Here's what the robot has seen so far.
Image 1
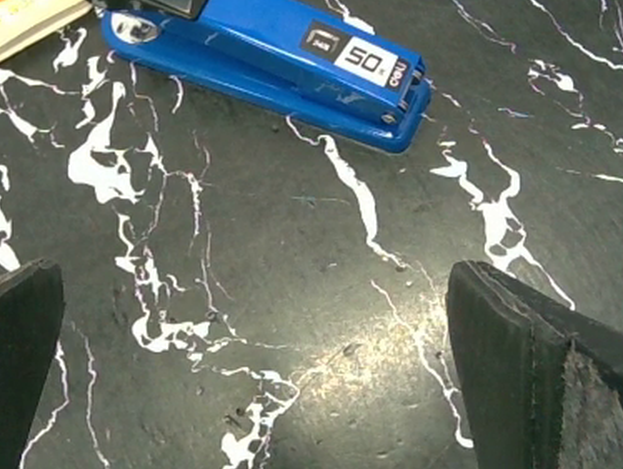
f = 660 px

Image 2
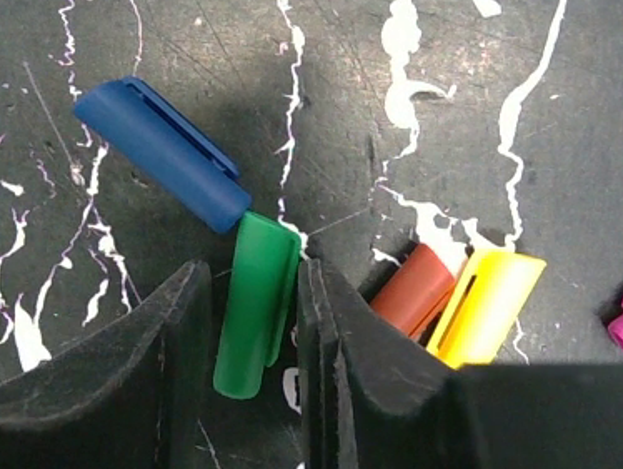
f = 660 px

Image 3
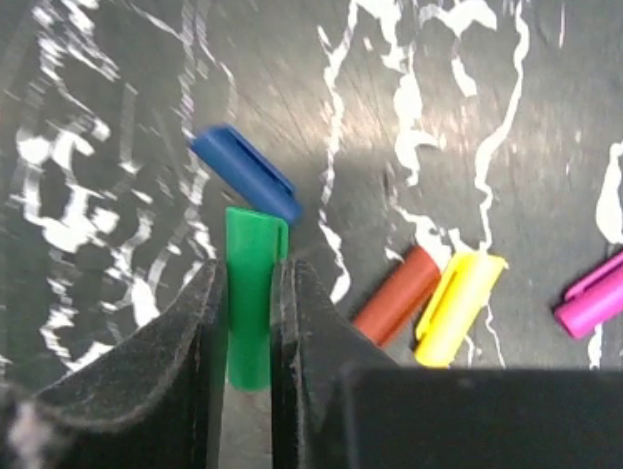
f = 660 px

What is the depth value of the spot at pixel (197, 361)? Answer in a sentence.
It's about 8.9 cm away.

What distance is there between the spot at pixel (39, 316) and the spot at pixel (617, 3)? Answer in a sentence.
I get 22.0 cm.

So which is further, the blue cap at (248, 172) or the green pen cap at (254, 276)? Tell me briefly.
The blue cap.

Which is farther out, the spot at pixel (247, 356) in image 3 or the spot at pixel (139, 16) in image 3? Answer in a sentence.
It would be the spot at pixel (139, 16) in image 3.

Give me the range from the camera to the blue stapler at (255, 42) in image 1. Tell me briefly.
Estimated at 23.5 cm.

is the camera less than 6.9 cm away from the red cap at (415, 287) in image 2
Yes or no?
No.

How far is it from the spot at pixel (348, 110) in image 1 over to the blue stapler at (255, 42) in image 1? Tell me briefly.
Straight line: 4.6 cm.

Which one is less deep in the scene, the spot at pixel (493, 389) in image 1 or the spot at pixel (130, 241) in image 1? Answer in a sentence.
The spot at pixel (493, 389) in image 1 is closer to the camera.

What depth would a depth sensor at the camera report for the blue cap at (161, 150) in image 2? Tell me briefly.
About 13.7 cm from the camera.

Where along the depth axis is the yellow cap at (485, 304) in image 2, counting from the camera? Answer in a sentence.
That's 14.8 cm.

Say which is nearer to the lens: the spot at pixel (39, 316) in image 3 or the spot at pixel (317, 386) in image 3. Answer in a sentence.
The spot at pixel (317, 386) in image 3 is closer to the camera.

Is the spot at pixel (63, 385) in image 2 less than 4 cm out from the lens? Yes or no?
No.

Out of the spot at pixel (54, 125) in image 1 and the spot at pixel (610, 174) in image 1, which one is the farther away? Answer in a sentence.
The spot at pixel (54, 125) in image 1 is more distant.

